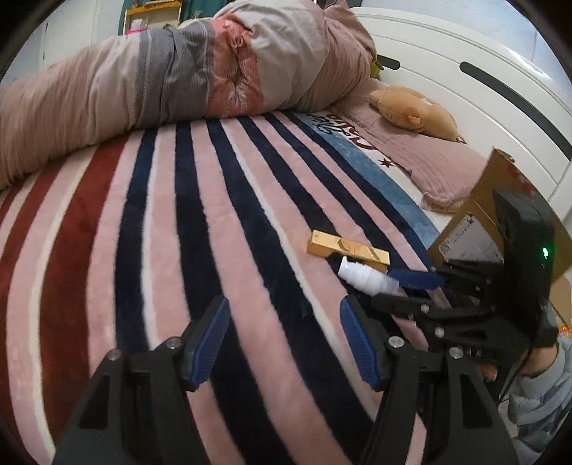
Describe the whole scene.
A bed with striped bedding is seen from above, with bulky bedding bunched up across it and a pillow near the head end. A black robotic hand reaches in from the right near a small white item and a small tan block. Dark gripper fingers show along the bottom edge.
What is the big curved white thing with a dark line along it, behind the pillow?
A headboard
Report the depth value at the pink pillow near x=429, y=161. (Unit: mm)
Approximately 346 millimeters
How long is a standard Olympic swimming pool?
50 metres
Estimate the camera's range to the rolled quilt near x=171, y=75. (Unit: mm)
Approximately 275 millimeters
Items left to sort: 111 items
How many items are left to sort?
There are 111 items left to sort.
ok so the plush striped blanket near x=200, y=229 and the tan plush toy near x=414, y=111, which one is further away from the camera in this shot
The tan plush toy
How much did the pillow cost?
Can't tell from the photo.
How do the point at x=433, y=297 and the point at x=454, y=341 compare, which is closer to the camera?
The point at x=454, y=341
